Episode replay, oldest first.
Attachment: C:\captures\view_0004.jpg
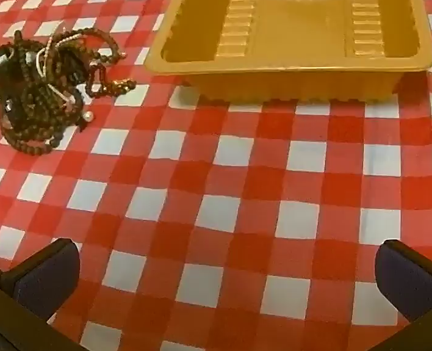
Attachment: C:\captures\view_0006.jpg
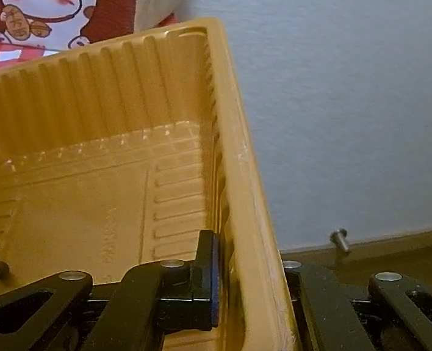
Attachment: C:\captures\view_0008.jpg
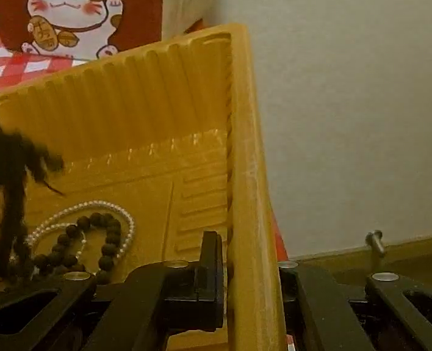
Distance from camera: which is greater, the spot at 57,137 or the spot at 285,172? The spot at 285,172.
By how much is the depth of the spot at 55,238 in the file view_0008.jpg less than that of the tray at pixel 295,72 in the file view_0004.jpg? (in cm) 7.0cm.
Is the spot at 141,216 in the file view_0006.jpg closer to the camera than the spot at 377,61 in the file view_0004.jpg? Yes.
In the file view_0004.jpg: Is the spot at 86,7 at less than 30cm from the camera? No.
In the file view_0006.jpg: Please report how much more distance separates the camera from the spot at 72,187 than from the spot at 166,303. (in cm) About 18.6cm.
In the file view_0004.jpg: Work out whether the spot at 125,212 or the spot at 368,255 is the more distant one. The spot at 125,212.
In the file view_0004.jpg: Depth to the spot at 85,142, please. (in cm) About 37.6cm.
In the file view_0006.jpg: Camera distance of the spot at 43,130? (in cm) About 31.0cm.
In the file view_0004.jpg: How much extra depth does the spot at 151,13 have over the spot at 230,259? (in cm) About 17.9cm.
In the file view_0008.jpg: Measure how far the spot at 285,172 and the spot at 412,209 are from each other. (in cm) About 39.3cm.
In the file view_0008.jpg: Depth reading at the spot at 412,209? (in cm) About 109.2cm.
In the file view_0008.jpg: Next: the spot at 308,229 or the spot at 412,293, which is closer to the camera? The spot at 412,293.
